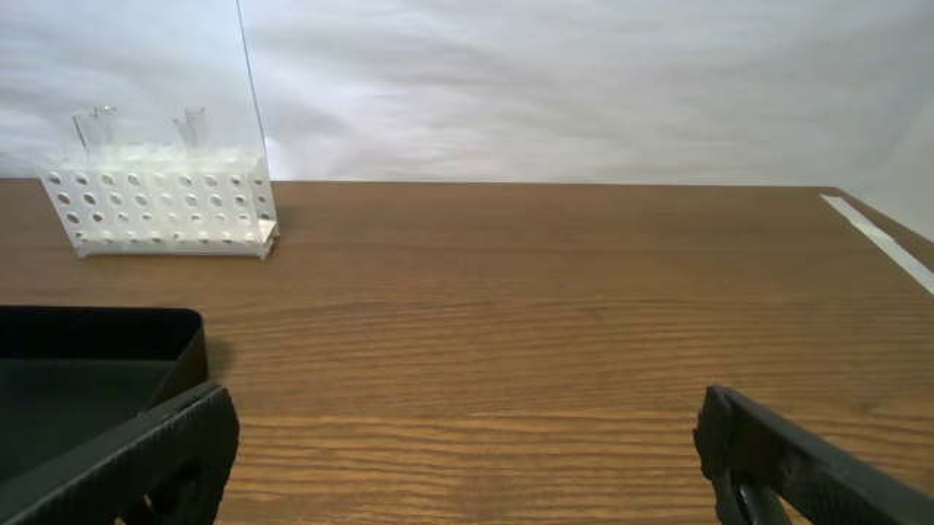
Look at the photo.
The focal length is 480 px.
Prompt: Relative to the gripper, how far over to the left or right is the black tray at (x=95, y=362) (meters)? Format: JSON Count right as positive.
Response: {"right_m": -0.264}

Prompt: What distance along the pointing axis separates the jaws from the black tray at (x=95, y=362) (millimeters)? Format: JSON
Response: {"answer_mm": 184}

